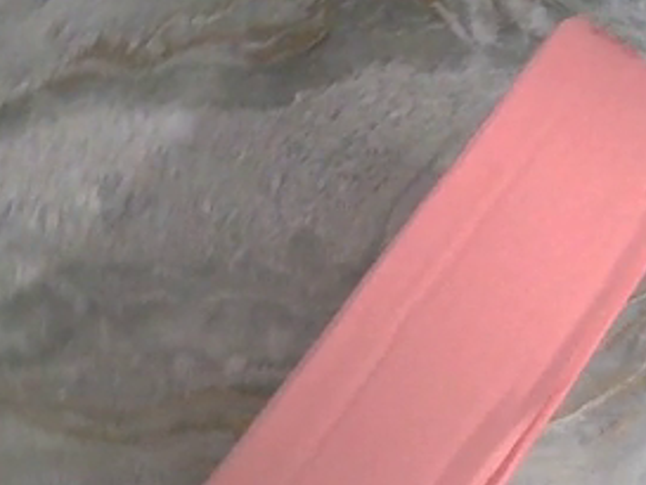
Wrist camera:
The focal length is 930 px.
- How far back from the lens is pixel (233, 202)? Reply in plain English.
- The z-distance from the camera to pixel (233, 202) is 11.2 in.
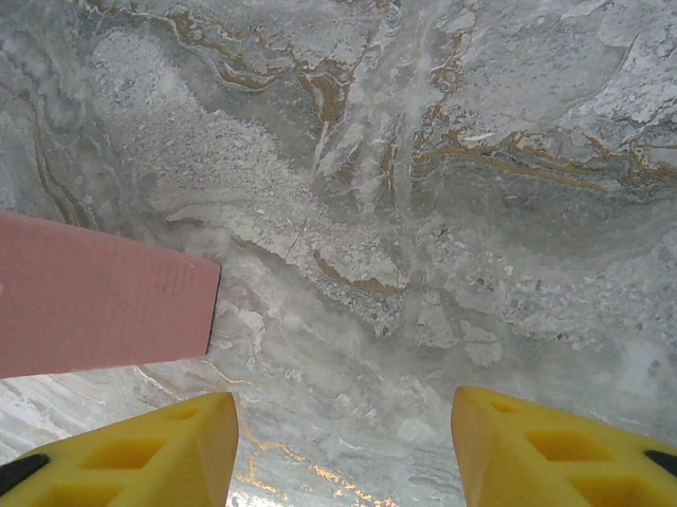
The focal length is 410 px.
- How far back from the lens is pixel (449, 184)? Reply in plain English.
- The z-distance from the camera to pixel (449, 184) is 6.1 in.
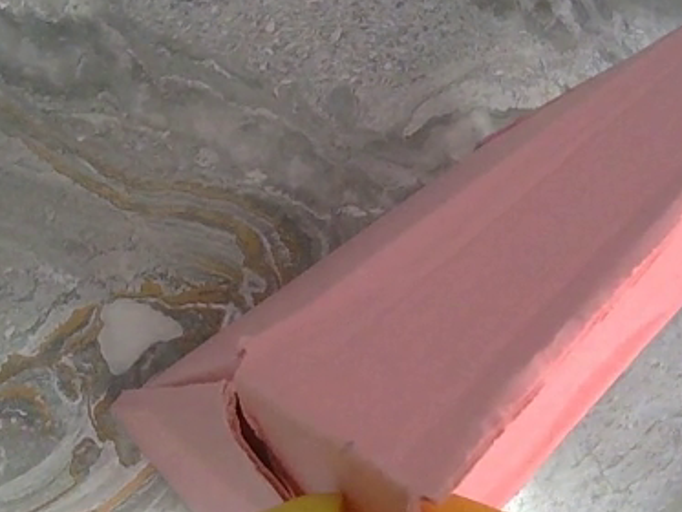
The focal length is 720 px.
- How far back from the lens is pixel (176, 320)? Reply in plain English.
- The z-distance from the camera to pixel (176, 320) is 7.8 in.
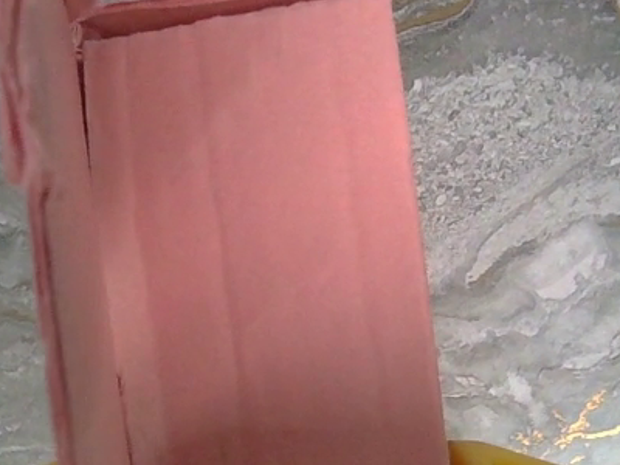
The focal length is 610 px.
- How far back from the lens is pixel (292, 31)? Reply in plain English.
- The z-distance from the camera to pixel (292, 31) is 3.0 in.
